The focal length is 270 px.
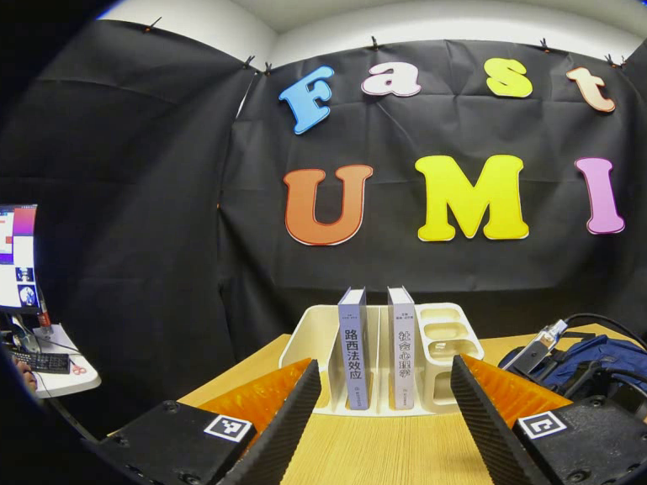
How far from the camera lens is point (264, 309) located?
91.5 cm

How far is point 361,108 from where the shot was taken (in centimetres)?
83.9

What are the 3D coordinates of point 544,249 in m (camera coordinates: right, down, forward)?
(0.623, 0.019, 0.567)

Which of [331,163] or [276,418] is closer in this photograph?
[276,418]

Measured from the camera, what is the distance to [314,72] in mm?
925

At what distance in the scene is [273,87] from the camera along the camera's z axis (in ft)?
3.248

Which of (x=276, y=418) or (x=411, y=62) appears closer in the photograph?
(x=276, y=418)

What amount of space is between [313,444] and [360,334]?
0.718 feet

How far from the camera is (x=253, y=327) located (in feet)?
3.041

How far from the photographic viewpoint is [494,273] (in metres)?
0.635

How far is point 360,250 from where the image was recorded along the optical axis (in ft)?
2.626

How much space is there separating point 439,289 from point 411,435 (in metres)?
0.502

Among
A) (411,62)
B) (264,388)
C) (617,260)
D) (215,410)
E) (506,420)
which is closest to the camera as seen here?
(506,420)

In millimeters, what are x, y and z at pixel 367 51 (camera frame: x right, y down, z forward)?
(114, -925, 849)

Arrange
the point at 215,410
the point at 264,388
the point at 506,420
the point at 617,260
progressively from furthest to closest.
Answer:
the point at 617,260 > the point at 264,388 > the point at 215,410 > the point at 506,420

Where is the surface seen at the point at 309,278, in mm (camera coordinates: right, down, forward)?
(-48, 130, 847)

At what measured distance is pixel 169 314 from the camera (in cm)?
75.9

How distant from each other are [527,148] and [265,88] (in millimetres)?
1095

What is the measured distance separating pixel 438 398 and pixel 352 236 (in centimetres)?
57.8

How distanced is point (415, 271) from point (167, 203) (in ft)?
2.762

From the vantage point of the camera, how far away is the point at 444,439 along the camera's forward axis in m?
0.260

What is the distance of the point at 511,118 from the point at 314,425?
3.518ft

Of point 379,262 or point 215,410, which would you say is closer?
point 215,410
